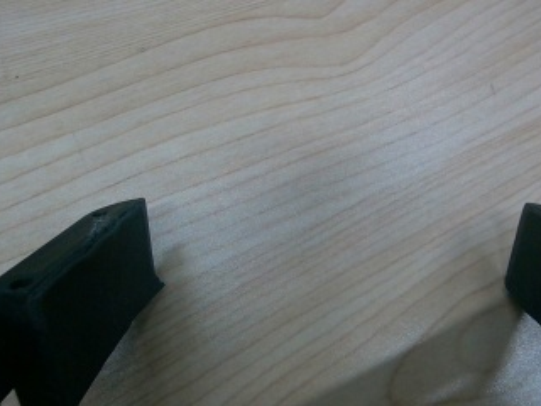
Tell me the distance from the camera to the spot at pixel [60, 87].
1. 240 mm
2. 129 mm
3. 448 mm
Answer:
2
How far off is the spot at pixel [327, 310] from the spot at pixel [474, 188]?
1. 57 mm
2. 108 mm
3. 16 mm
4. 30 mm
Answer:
1
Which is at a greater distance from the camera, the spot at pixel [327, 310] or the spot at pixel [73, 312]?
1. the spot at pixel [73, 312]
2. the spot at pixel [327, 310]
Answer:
2
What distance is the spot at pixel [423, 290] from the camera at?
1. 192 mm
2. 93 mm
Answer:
2
